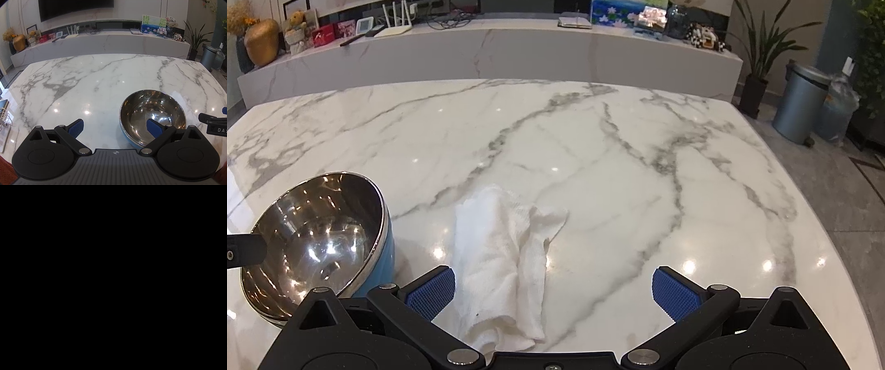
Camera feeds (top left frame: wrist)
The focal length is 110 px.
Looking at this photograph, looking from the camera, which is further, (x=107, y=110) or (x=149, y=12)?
(x=149, y=12)

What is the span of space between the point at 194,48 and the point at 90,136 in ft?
6.423

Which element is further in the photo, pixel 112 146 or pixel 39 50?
pixel 39 50

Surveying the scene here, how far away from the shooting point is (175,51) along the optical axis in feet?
4.269

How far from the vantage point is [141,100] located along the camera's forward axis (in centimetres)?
21.8

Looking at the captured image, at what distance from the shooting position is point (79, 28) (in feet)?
4.342

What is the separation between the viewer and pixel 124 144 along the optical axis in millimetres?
207

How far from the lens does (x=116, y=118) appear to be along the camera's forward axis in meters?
0.255

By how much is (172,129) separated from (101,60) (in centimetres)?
44.3

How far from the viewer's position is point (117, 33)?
129.6cm

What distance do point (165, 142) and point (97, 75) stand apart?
34.6 centimetres

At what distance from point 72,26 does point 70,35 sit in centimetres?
16.7

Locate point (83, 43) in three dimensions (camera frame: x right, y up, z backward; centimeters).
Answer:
(-43.5, 70.9, -128.2)

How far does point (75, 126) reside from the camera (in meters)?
0.111

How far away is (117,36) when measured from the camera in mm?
1233

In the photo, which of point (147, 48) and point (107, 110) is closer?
point (107, 110)

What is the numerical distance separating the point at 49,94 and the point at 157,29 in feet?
5.338

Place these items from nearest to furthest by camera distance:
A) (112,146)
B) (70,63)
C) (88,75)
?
(112,146), (88,75), (70,63)

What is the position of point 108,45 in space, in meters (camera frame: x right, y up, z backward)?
(-0.096, 0.665, -1.318)

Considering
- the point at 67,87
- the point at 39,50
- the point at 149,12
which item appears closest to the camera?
the point at 67,87

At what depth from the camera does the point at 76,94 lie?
314 millimetres

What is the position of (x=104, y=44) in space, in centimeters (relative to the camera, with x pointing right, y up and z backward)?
(-14.8, 67.5, -131.2)

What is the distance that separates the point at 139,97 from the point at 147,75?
0.639 feet
